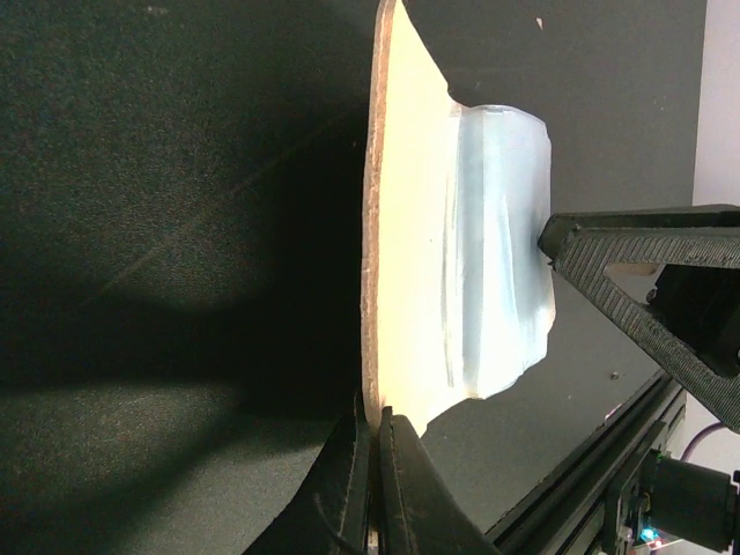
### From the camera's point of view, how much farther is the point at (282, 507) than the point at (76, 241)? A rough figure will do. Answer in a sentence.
Relative to the camera, the point at (282, 507) is deeper than the point at (76, 241) by 4 cm.

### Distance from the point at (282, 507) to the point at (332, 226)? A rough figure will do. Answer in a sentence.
Taking depth into account, the point at (332, 226) and the point at (282, 507) are 7 cm apart.

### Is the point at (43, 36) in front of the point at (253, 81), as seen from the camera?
Yep

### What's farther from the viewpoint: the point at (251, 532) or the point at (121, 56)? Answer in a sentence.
Checking the point at (251, 532) against the point at (121, 56), the farther from the camera turns out to be the point at (251, 532).

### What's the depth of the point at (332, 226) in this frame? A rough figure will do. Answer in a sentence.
As far as I can tell, the point at (332, 226) is 12 cm from the camera.

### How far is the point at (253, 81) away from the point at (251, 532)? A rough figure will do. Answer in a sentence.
distance from the point at (253, 81) to the point at (251, 532) is roughly 10 cm

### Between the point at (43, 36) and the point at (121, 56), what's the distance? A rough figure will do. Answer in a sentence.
The estimated distance from the point at (121, 56) to the point at (43, 36) is 1 cm.

